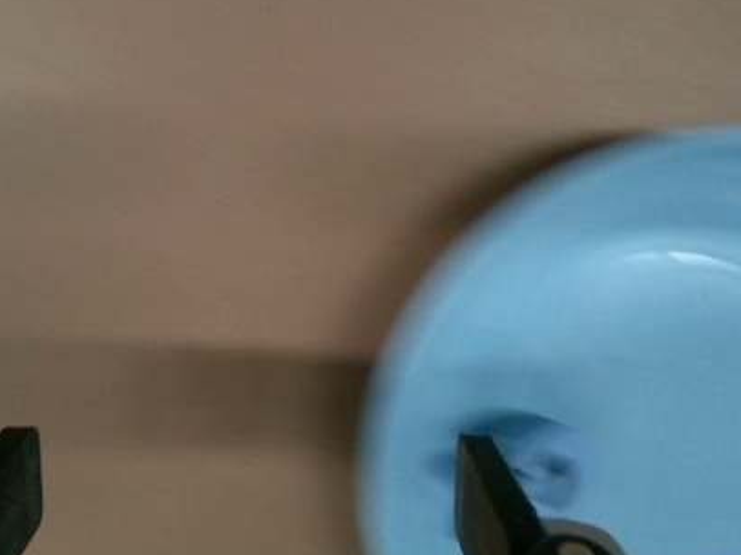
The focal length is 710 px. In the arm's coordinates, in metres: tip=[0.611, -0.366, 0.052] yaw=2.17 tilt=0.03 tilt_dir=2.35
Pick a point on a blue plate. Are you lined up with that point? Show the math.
Blue plate: at (650, 324)
Going straight down, the gripper lands at: (256, 381)
Error right in the image ~ 0.125 m
Error up in the image ~ 0.016 m
Image right, in the arm's axes = (cos(yaw), sin(yaw)) = (cos(2.17), sin(2.17)) = (-0.564, 0.826)
Image up, in the arm's axes = (-sin(yaw), cos(yaw)) = (-0.826, -0.564)
Move = error right * image right + error up * image up = 0.125 * (-0.564, 0.826) + 0.016 * (-0.826, -0.564) = (-0.084, 0.094) m
New position = tip + move = (0.611, -0.366) + (-0.084, 0.094) = (0.527, -0.272) m
Length of the move = sqrt((-0.084)**2 + 0.094**2) = 0.126 m
Lined up (within 0.02 m)? 0.126 >= 0.02, so no
